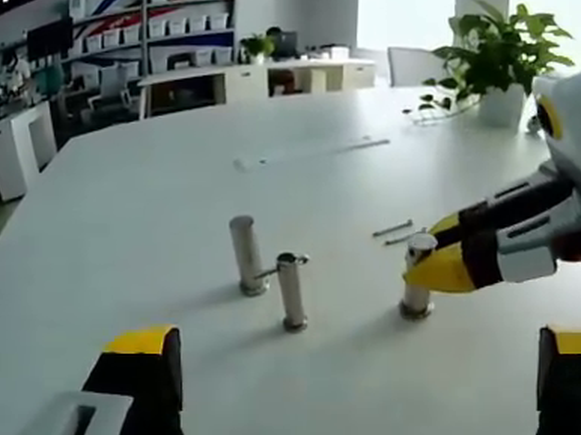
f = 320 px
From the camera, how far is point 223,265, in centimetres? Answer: 29.7
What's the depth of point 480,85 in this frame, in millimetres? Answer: 646
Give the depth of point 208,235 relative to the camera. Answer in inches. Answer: 13.5
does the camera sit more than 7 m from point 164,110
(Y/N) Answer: N.
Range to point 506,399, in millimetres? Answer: 145
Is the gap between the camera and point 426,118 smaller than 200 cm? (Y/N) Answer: Y.
